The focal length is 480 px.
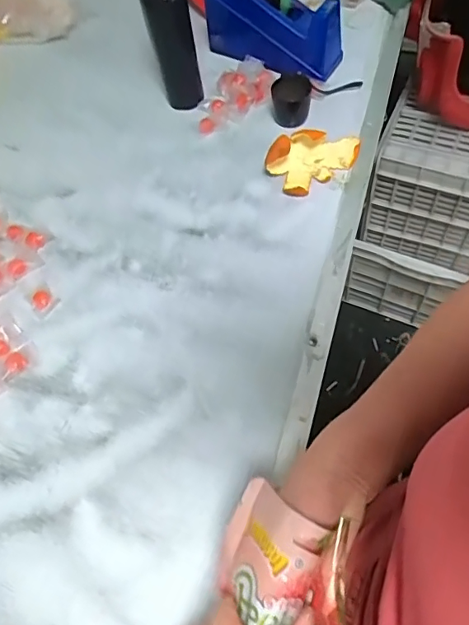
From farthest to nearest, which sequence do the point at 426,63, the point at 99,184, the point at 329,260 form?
the point at 426,63
the point at 99,184
the point at 329,260

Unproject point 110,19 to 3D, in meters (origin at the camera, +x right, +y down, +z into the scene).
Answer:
(-0.214, -0.505, 0.815)

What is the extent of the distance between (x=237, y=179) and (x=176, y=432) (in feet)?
1.08

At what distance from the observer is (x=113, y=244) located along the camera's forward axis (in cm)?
59.8

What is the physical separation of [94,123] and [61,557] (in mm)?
582

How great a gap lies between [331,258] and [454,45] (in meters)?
0.40

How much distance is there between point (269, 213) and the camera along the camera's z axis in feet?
1.94

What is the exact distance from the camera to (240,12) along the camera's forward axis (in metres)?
0.67

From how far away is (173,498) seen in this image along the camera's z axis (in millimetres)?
452

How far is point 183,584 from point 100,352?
240mm

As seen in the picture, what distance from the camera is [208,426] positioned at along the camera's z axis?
478mm

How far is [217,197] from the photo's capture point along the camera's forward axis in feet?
2.01

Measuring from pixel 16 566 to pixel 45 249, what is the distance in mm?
346

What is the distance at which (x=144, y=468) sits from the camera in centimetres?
46.7

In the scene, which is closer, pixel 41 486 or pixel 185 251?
pixel 41 486

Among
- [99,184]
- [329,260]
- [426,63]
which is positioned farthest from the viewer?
[426,63]

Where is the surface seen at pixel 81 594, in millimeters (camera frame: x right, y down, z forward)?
(-131, 242, 427)

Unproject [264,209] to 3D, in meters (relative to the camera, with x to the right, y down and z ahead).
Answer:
(0.038, -0.129, 0.593)

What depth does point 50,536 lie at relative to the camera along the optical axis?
1.485 ft

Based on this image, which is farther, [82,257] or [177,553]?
[82,257]

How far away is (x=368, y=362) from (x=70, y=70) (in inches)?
33.69

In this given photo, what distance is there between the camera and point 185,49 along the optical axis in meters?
0.63

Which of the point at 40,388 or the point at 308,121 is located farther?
the point at 308,121
